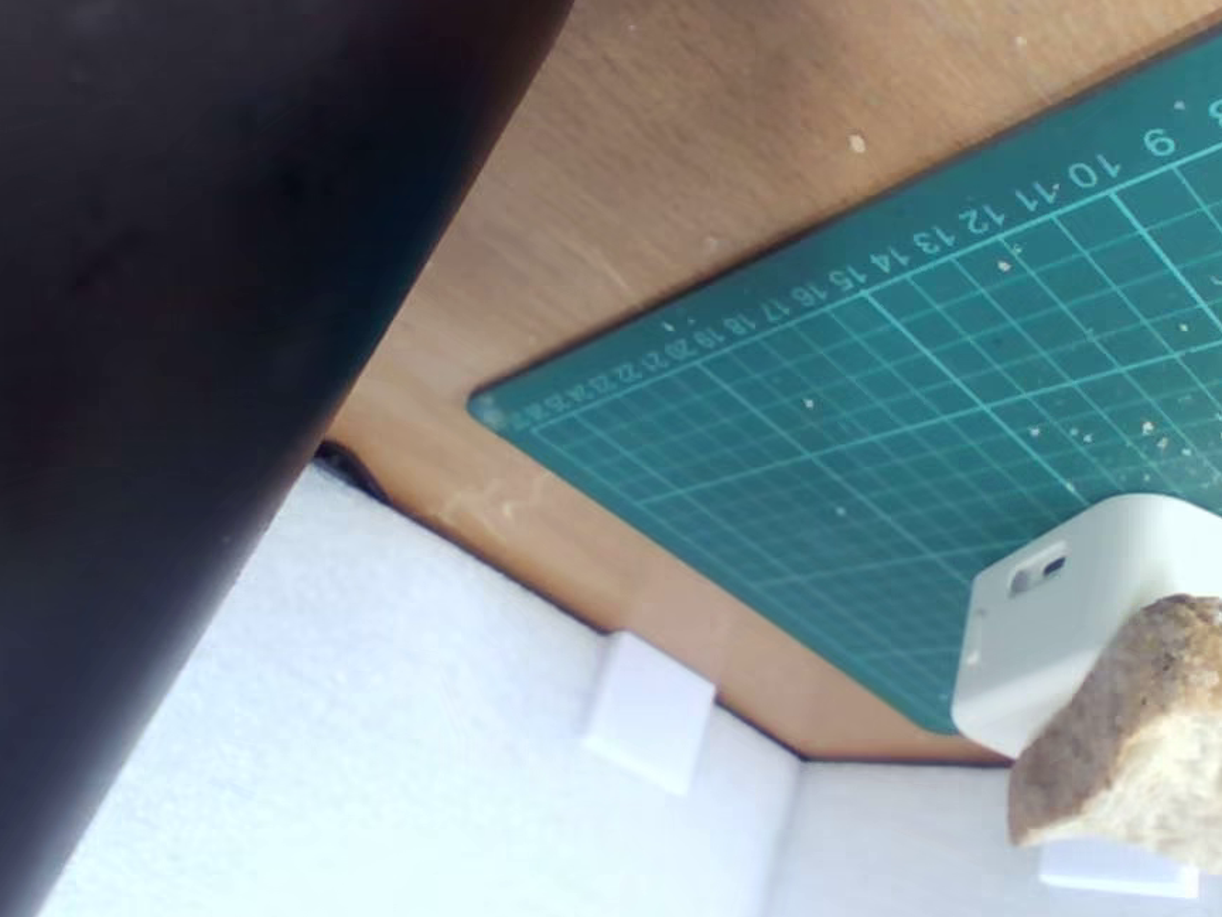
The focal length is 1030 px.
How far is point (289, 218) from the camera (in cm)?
12.5
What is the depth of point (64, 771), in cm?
10.7
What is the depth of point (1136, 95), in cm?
22.1
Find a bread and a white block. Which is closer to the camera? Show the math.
Bread: at (1191, 763), depth ~ 28.5 cm
White block: at (649, 706), depth ~ 58.6 cm
Compare the depths: 28.5 < 58.6
Closer: bread
